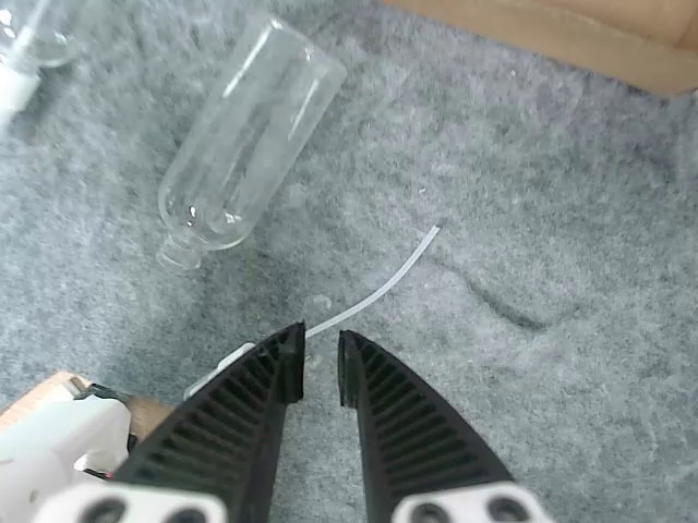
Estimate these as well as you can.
Can you tell how far the spot at column 461, row 283 is from the camera?
A: 13 centimeters B: 23 centimeters C: 39 centimeters
Answer: B
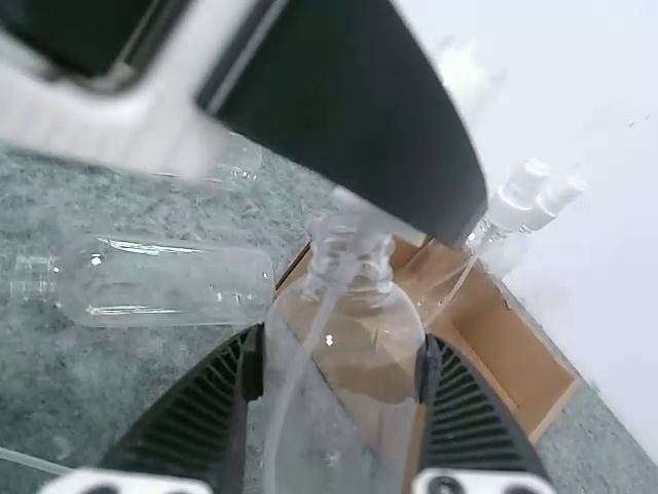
Can you tell how far the spot at column 597, row 398 is from the camera?
A: 45 centimeters B: 32 centimeters
Answer: A
